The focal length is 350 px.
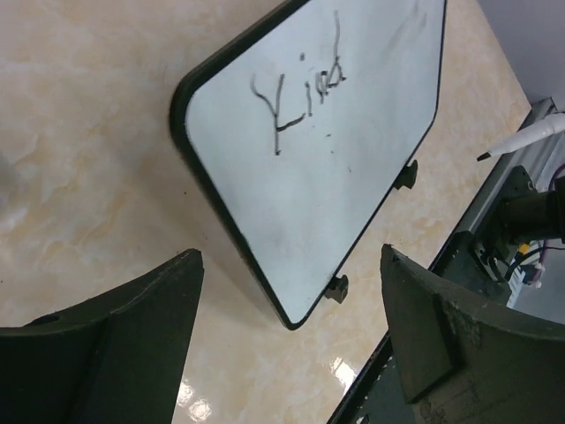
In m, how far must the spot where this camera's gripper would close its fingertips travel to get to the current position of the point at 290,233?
0.064

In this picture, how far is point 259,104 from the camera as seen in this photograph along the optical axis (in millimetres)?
155

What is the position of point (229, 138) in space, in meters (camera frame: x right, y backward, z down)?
(-0.024, -0.148, -0.032)

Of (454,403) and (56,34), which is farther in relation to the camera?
(56,34)

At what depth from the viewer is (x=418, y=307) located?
0.334 ft

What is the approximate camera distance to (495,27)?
59.7 centimetres

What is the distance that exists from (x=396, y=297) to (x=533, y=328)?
53 millimetres

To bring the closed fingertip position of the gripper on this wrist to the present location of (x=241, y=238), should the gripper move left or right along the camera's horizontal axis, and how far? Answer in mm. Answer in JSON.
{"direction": "left", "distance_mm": 24}

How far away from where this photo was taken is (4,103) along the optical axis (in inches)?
8.44

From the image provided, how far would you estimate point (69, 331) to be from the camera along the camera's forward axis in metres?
0.065

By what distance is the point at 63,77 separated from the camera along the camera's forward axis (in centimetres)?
23.3

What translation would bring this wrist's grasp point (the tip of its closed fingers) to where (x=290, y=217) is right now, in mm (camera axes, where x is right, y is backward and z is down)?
(1, -57, -16)

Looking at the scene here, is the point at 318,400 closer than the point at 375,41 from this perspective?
No

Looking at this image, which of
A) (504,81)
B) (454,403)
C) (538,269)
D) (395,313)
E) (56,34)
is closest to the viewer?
(454,403)

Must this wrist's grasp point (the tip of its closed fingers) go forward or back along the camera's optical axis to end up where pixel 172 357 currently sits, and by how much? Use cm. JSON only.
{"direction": "back", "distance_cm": 3.7}

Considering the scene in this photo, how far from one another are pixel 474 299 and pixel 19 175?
0.252 meters

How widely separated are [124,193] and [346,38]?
177mm

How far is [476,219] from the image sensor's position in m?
0.449

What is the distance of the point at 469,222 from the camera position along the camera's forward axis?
1.458ft

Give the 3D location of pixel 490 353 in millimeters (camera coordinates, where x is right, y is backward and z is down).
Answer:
(39, -65, 27)

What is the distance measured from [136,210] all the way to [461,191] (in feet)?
1.289

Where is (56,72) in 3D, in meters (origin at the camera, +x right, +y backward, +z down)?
(-0.157, -0.232, -0.095)

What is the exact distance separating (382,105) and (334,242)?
4.38 inches

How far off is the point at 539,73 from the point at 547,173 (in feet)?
0.614

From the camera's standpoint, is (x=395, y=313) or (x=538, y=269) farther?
(x=538, y=269)

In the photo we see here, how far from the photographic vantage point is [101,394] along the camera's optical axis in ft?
0.236

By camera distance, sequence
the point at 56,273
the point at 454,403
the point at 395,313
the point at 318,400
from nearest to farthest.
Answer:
the point at 454,403, the point at 395,313, the point at 56,273, the point at 318,400
